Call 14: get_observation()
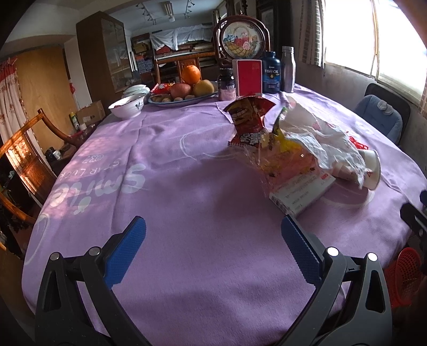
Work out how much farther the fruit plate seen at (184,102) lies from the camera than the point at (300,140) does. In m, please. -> 0.340 meters
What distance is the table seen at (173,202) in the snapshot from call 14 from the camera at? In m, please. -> 0.204 meters
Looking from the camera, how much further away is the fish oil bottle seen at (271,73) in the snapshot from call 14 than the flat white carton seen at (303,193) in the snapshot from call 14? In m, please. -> 0.338 meters
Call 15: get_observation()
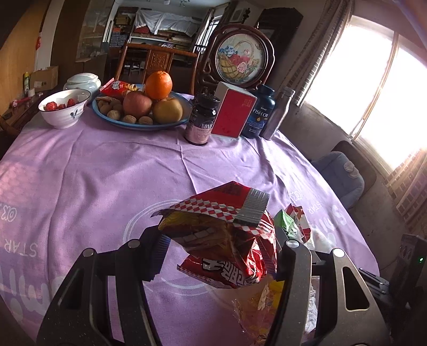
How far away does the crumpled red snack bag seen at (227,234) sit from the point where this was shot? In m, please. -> 0.073 meters
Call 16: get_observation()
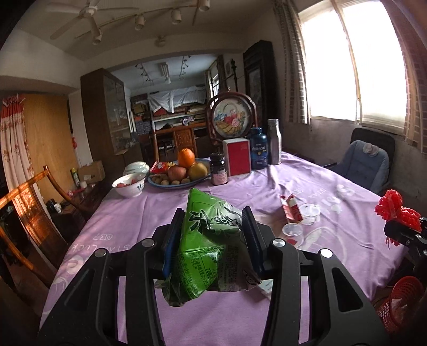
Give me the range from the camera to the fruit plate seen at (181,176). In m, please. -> 0.634 meters
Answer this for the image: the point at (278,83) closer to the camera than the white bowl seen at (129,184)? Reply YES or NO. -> NO
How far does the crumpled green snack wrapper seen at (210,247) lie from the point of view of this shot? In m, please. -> 0.089 meters
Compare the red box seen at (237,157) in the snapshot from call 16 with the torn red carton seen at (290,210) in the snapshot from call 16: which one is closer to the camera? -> The torn red carton
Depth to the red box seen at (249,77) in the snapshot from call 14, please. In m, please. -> 0.513 meters
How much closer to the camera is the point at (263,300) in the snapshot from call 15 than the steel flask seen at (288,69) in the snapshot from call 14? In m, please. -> 0.416 meters
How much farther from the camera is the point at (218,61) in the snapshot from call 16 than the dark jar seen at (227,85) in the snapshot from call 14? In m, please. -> 2.719 meters
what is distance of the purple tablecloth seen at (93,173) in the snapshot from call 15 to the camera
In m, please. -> 0.214 meters
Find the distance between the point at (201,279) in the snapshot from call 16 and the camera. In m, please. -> 0.075 meters
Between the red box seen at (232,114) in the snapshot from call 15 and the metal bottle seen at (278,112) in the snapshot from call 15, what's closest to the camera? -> The red box
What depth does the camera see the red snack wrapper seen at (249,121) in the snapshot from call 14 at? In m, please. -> 0.254 meters
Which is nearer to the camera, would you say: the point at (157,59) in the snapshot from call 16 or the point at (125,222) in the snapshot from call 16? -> The point at (125,222) in the snapshot from call 16
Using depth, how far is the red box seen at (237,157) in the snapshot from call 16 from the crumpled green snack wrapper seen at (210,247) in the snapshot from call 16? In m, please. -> 0.576 meters
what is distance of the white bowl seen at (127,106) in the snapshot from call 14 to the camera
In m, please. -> 0.456 meters
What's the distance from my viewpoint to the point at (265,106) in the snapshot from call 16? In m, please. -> 1.782 meters
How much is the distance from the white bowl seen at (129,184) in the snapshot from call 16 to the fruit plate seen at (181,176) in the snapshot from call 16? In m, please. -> 0.205 meters
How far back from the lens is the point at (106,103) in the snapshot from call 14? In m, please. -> 1.777 meters
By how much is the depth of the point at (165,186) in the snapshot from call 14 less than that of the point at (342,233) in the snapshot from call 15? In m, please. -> 0.092 meters
